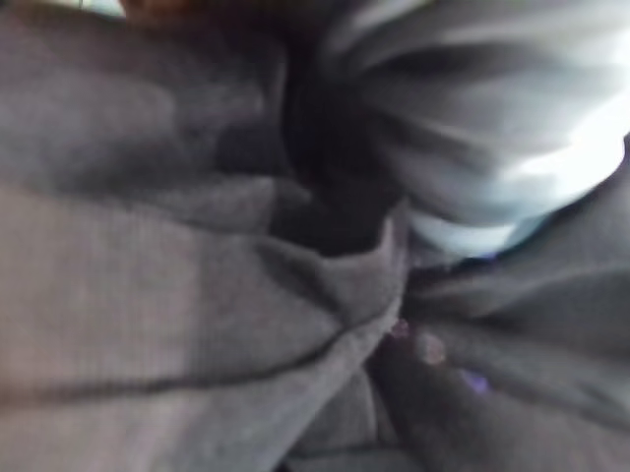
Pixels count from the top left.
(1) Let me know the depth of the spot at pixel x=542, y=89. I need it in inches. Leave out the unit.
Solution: 2
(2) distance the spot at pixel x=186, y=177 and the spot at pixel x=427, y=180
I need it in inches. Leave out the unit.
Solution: 2
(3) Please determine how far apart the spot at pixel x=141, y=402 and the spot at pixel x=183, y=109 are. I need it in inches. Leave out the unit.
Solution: 2
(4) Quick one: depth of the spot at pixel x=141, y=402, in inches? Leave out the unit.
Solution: 2
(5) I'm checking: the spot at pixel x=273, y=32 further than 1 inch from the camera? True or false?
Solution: true
